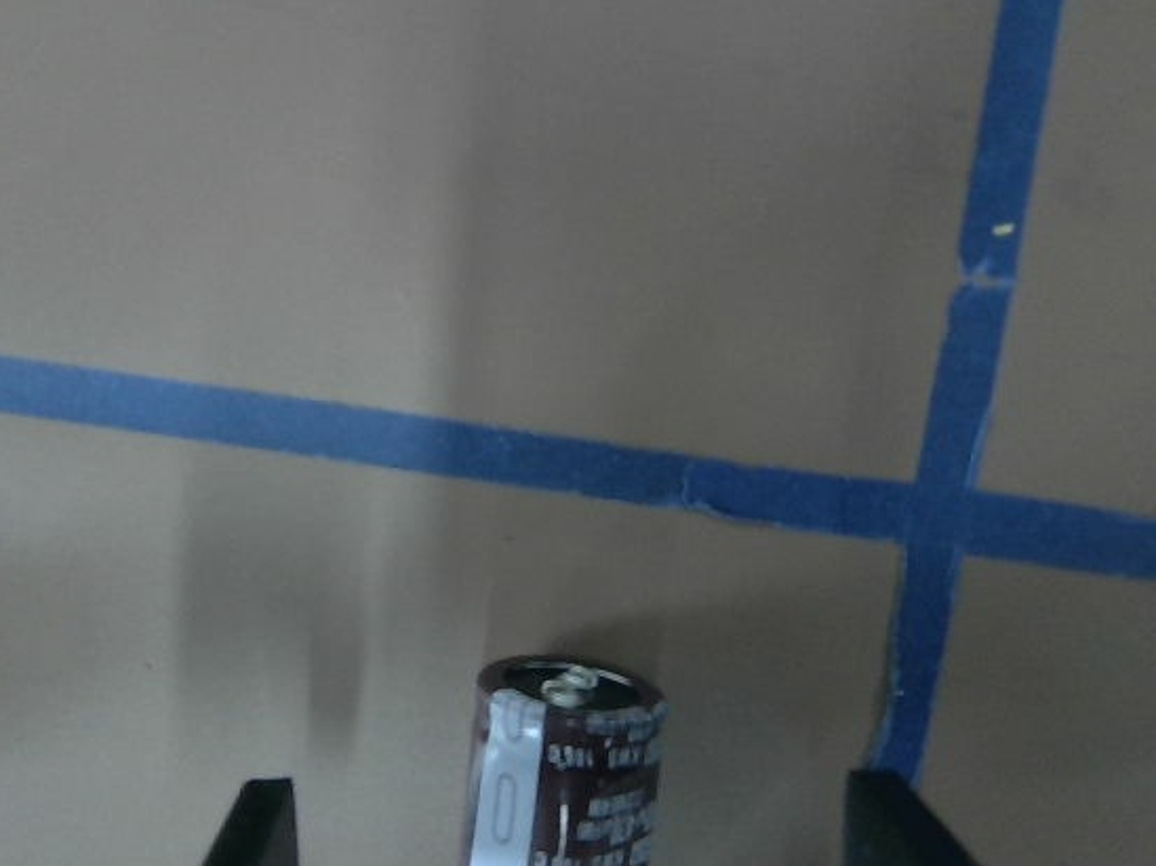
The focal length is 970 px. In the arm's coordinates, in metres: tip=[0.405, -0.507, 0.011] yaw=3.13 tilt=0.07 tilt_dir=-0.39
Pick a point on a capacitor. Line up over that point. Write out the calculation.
Capacitor: at (567, 822)
Going straight down, the gripper lands at: (563, 804)
Error right in the picture ~ 0.000 m
Error up in the picture ~ 0.006 m
Picture right, in the arm's axes = (cos(yaw), sin(yaw)) = (cos(3.13), sin(3.13)) = (-1.000, 0.012)
Picture up, in the arm's axes = (-sin(yaw), cos(yaw)) = (-0.012, -1.000)
Move = error right * picture right + error up * picture up = 0.000 * (-1.000, 0.012) + 0.006 * (-0.012, -1.000) = (0.000, -0.006) m
Goal = tip + move = (0.405, -0.507) + (0.000, -0.006) = (0.405, -0.513) m
Length of the move = sqrt(0.000**2 + (-0.006)**2) = 0.006 m
Already lined up (within 0.02 m)? 0.006 < 0.02, so yes
